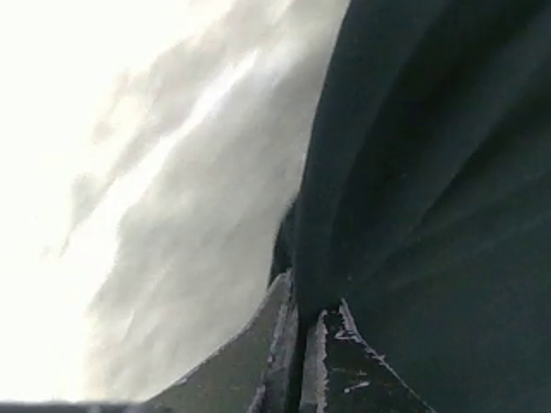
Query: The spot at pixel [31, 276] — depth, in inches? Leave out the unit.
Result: 8.8
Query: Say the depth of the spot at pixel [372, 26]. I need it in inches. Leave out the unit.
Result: 8.5
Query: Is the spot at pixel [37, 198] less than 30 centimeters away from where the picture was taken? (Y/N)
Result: Y
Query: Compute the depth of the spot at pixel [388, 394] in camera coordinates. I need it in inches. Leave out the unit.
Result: 3.2
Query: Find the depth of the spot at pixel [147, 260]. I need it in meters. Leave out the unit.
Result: 0.231
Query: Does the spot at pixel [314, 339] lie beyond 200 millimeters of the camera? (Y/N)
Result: N
